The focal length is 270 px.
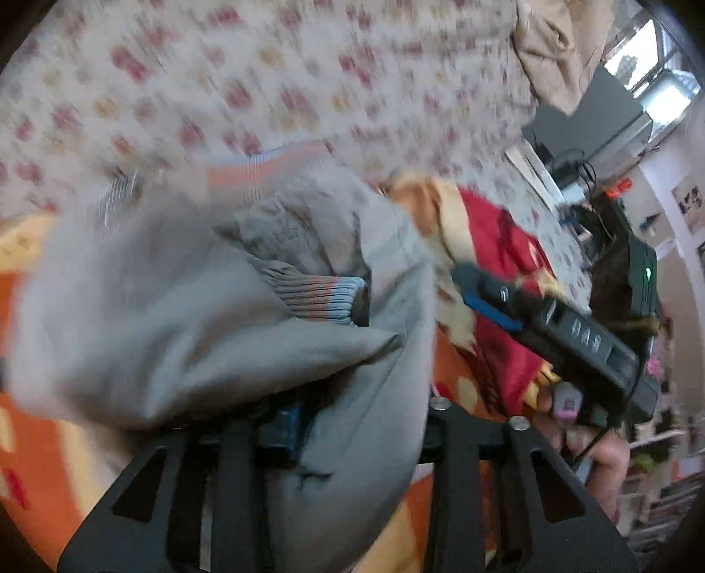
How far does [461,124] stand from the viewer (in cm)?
35.5

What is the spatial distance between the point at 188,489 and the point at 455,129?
0.48 meters

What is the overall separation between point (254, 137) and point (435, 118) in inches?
10.06

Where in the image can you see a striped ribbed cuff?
(326,300)

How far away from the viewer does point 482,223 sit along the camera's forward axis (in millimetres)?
336

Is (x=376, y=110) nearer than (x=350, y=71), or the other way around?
(x=350, y=71)

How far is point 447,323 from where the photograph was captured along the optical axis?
296 millimetres

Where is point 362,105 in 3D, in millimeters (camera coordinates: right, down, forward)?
(16, -221, 271)

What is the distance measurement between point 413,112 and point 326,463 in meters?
0.39

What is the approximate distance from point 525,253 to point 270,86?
367 millimetres

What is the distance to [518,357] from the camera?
260 mm

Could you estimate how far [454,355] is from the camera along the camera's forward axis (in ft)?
0.91

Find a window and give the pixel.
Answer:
(652, 79)

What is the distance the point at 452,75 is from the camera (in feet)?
0.98

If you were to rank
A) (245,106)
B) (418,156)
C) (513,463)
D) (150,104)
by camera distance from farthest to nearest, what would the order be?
(418,156) → (245,106) → (150,104) → (513,463)

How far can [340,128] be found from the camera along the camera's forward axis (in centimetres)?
27.5

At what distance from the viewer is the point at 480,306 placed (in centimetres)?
15.6

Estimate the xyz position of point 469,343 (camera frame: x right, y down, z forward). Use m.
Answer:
(0.139, 0.062, 0.289)

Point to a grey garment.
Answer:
(212,318)

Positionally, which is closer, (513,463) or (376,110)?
(513,463)
